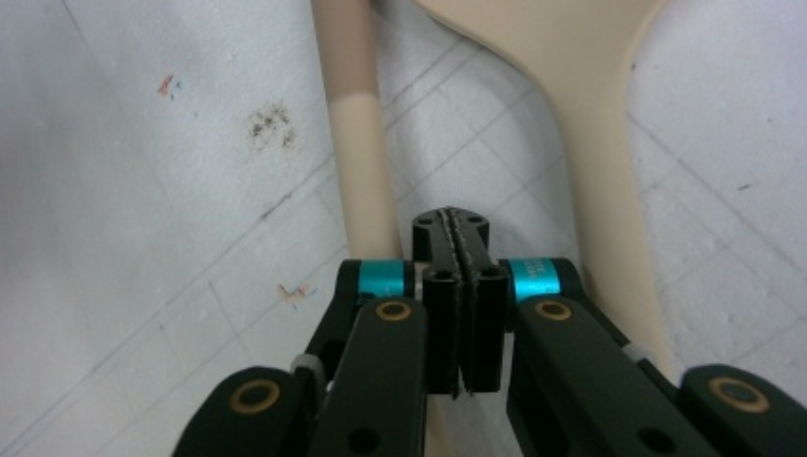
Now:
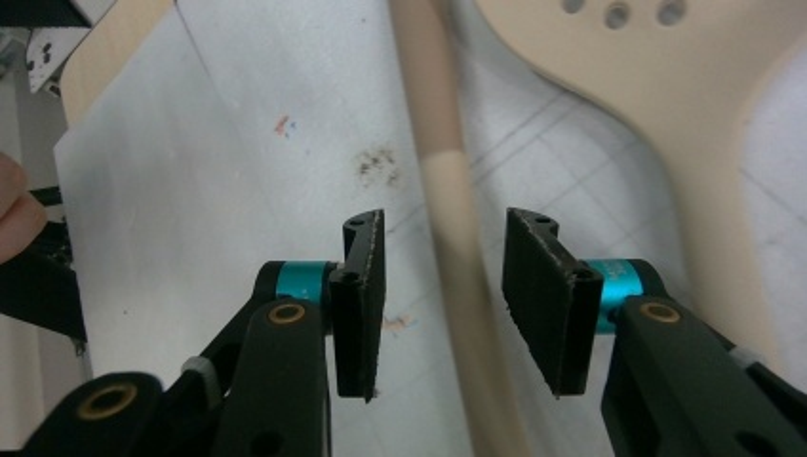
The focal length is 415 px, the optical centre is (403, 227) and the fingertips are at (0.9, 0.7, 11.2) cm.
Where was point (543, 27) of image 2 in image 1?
out of view
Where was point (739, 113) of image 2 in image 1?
[624, 58]
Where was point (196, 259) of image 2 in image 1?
[76, 241]
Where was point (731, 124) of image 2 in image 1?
[618, 70]
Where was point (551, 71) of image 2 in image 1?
[448, 17]
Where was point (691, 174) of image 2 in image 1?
[580, 120]
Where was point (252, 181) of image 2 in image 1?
[135, 150]
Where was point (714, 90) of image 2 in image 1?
[602, 33]
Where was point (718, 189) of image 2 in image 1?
[605, 134]
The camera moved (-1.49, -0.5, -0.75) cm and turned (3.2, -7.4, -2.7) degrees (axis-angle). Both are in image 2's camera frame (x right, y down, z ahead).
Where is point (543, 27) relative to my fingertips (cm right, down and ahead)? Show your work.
In image 1: out of view, so can't triangulate
Estimated depth ≈ 12.1 cm
Right of the camera = (x − centre x) × depth ÷ focal length = (543 − 403) × 12.1 ÷ 415 = 4.1 cm
Down from the camera = (y − centre y) × depth ÷ focal length = (27 − 227) × 12.1 ÷ 415 = -5.8 cm
From the fingertips = (right, down, depth) − fingertips = (4.1, -5.8, 12.1) − (0.9, 0.7, 11.2) = (3.2, -6.5, 0.9) cm
Would the fingertips close on that exact spot? no
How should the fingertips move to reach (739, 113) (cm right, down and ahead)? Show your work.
In image 1: (624, 58)
Lens distortion: small
Corrected for the turn = (624, 58) rotated by (-3.2, 7.4, 2.7) degrees = (700, 84)
Disparity in x = 700 − 739 = -39 px
Pixels from centre = 700 − 403 = 297 px
Depth = (focal length × move right − pixels from centre × move ahead) ÷ disparity = (415 × (-1.49) − 297 × (-0.75)) ÷ (-39) = (-618.35 − (-222.75)) ÷ (-39) = -395.6 ÷ (-39) = 10.1 cm
Right of the camera = (x − centre x) × depth ÷ focal length = (739 − 403) × 10.1 ÷ 415 = 8.2 cm
Down from the camera = (y − centre y) × depth ÷ focal length = (113 − 227) × 10.1 ÷ 415 = -2.8 cm
From the fingertips = (right, down, depth) − fingertips = (8.2, -2.8, 10.1) − (0.9, 0.7, 11.2) = (7.3, -3.5, -1.1) cm
Would the fingertips close on that exact spot? no
